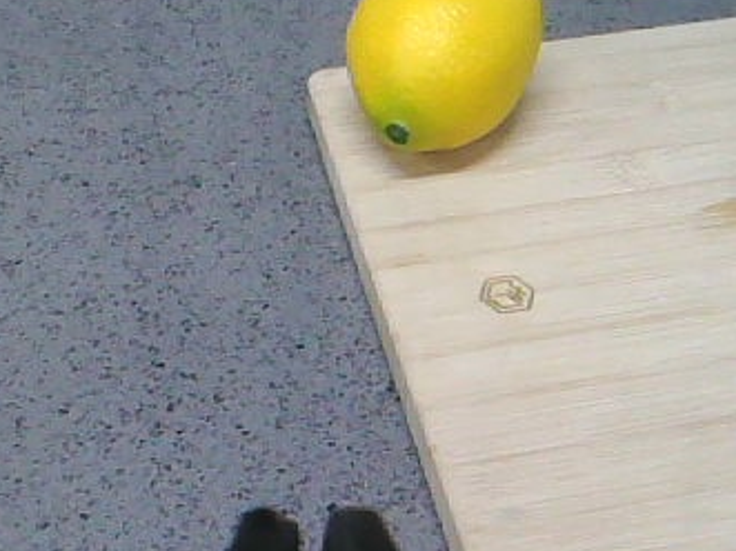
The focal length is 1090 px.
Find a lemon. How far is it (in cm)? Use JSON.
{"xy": [448, 23], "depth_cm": 35.9}
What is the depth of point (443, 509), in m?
0.30
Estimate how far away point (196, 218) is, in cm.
40.3
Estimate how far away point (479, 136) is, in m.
0.38
